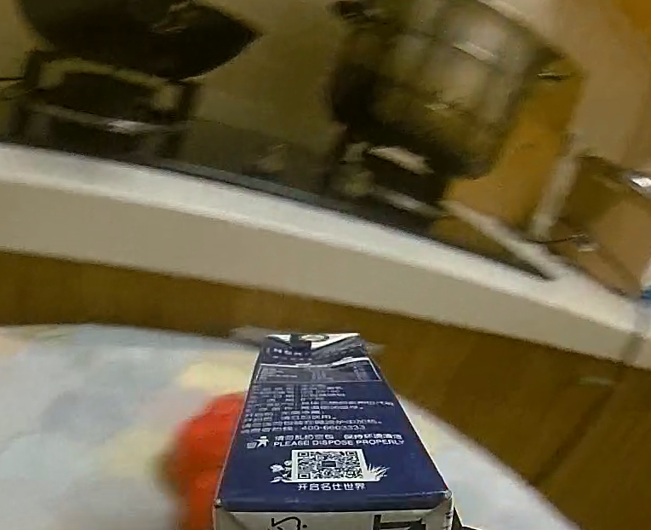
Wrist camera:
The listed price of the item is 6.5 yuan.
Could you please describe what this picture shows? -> The picture shows a dark blue carton with white printing and a QR code in the foreground, beside a blurry red object, with a stove holding cookware on a counter in the background.
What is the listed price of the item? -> 6.5 yuan.
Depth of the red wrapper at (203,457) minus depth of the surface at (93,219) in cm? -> -9.0
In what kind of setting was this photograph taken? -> A kitchen.
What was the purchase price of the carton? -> The photo cannot tell.
